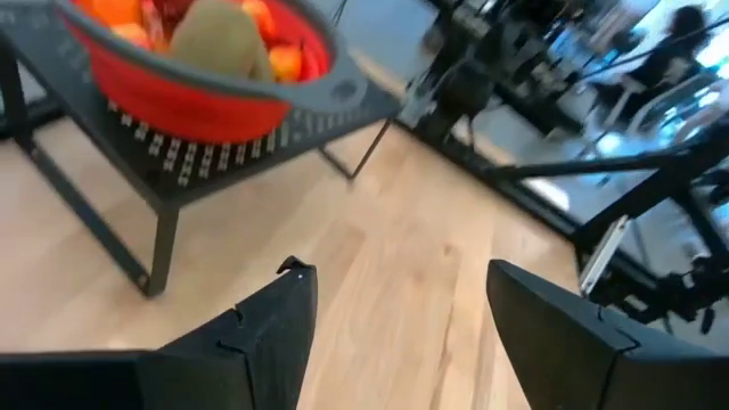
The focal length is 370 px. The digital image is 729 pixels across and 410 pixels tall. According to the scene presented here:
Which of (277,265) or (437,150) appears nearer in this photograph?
(277,265)

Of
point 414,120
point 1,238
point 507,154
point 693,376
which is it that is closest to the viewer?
point 693,376

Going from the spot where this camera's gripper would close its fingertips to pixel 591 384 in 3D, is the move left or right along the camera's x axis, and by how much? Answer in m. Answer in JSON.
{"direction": "right", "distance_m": 0.029}

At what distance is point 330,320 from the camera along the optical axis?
1.269ft

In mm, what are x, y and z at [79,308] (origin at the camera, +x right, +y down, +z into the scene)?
(-231, 80, 293)

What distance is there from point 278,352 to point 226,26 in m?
0.208

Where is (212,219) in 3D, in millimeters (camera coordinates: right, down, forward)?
(-168, 11, 400)

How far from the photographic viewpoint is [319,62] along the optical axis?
306 mm

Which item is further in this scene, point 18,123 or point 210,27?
point 18,123

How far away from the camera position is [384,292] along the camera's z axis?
1.452 ft

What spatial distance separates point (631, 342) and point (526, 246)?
2.075 feet

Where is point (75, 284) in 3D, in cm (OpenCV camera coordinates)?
(-24.2, 6.2, 30.2)

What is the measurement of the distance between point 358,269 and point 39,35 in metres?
0.353

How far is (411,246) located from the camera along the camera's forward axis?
51.4cm

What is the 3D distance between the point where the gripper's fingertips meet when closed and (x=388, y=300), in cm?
34.1

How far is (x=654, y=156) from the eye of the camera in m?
0.590

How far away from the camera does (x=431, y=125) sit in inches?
27.53

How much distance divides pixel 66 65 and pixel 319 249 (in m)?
0.282

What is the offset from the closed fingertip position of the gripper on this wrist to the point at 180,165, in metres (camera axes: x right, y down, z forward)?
(-0.139, -0.049, 0.144)

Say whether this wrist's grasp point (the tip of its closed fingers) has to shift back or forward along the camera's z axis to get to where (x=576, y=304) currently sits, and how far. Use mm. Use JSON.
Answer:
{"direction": "back", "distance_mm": 34}

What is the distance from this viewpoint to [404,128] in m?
0.700

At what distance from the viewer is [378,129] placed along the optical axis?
2.193 feet

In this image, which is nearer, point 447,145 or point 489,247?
point 489,247

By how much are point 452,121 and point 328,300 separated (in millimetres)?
435

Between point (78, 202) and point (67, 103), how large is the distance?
0.138 m

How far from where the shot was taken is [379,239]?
494mm

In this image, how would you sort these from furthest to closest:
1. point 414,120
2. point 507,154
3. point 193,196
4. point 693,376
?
point 507,154, point 414,120, point 193,196, point 693,376
